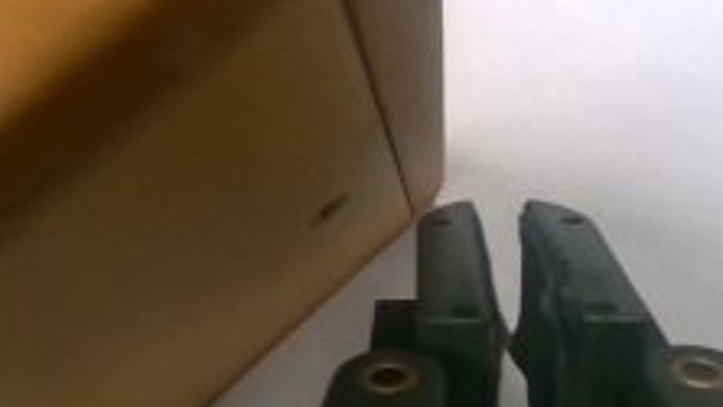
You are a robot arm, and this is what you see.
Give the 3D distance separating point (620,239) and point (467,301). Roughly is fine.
3 in
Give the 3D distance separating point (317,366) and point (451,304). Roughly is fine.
3 in
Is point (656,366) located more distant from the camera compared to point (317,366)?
No
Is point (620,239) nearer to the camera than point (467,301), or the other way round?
Point (467,301)
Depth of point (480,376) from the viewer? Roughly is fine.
3 in
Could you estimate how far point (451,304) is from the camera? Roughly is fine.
3 in
